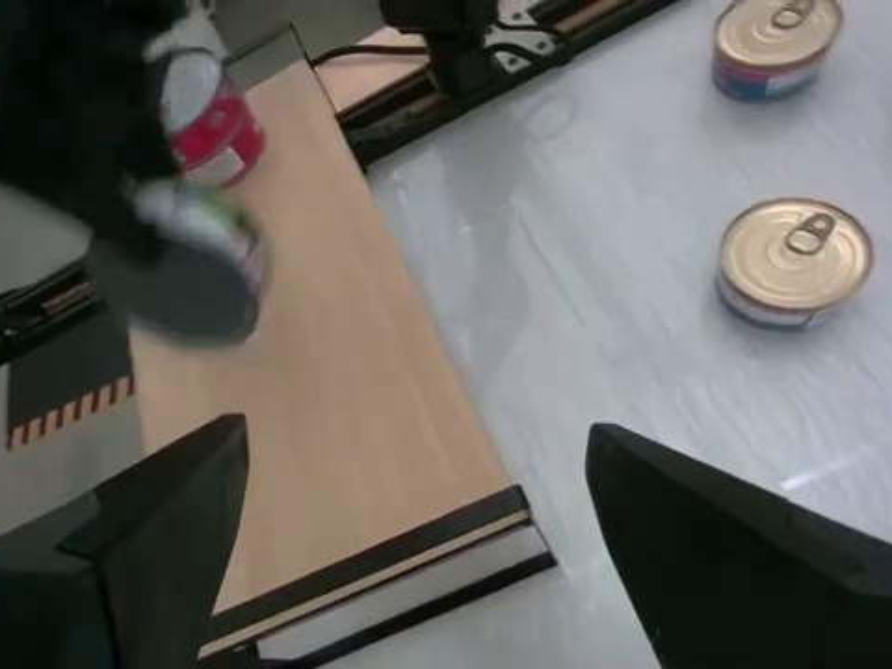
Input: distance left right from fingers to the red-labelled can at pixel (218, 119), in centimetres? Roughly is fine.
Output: left 11
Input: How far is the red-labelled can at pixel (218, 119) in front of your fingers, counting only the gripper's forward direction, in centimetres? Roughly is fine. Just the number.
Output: 35
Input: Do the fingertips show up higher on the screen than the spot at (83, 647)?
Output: yes
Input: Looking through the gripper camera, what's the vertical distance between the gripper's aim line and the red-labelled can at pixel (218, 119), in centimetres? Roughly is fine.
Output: up 5
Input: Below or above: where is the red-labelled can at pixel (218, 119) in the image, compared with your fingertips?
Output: above
